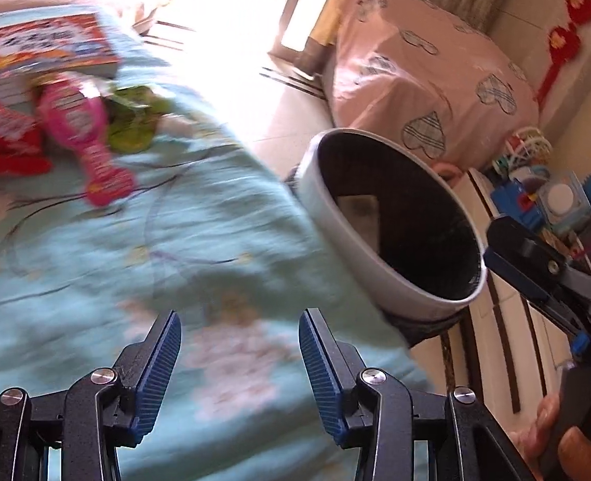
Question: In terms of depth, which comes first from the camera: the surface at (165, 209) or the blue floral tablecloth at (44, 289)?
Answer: the blue floral tablecloth at (44, 289)

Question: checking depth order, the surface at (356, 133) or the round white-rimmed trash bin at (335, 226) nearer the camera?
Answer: the round white-rimmed trash bin at (335, 226)

